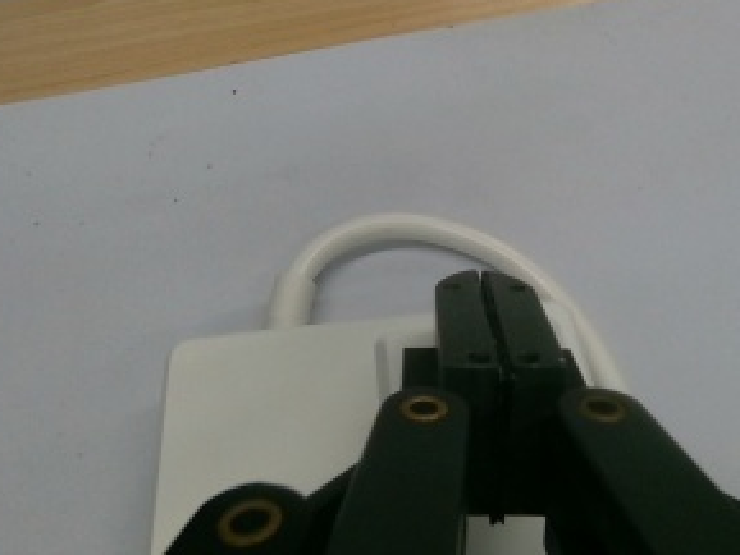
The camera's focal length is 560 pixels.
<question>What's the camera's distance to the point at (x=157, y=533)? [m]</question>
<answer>0.10 metres</answer>
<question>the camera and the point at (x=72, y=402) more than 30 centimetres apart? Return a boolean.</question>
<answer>False</answer>
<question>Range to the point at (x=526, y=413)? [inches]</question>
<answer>3 inches</answer>
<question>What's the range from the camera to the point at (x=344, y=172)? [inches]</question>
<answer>7 inches</answer>
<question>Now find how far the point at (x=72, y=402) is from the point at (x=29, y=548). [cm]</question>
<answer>3 centimetres</answer>
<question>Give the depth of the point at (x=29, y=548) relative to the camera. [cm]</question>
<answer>12 centimetres</answer>
